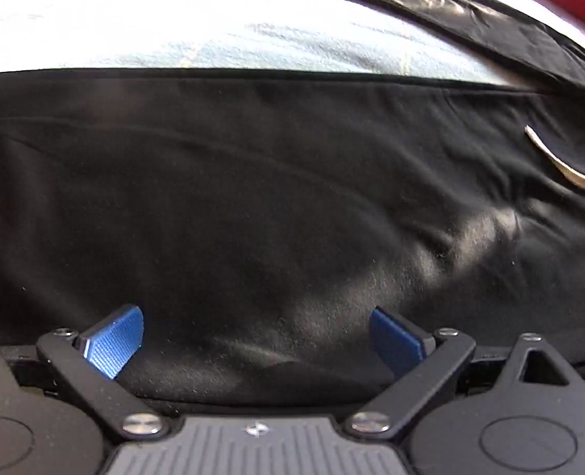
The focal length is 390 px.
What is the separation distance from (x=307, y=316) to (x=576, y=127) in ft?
1.084

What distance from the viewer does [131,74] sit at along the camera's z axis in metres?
0.227

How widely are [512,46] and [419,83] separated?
0.218 meters

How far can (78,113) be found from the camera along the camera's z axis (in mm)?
207

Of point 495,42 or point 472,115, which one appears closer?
point 472,115

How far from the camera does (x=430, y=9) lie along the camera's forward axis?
1.227ft

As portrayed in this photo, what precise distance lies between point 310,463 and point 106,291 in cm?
14.2

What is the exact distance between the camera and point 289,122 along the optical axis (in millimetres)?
230

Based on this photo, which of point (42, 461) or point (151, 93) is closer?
point (42, 461)

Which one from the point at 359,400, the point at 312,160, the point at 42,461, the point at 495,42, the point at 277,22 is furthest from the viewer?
the point at 495,42

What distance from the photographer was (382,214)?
0.208 meters

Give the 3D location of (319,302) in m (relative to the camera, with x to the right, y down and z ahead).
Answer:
(0.013, 0.030, 0.180)

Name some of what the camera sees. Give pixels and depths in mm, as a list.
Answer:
- pale checked bedsheet (53, 18): 271 mm
- black cotton jogging trousers (235, 206): 195 mm

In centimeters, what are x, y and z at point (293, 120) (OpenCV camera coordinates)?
(0.1, -7.1, 23.1)

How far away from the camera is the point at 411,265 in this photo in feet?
0.643

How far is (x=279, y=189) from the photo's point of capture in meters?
0.204

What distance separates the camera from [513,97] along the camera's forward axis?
0.949 feet

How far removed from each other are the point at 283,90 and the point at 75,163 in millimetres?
139
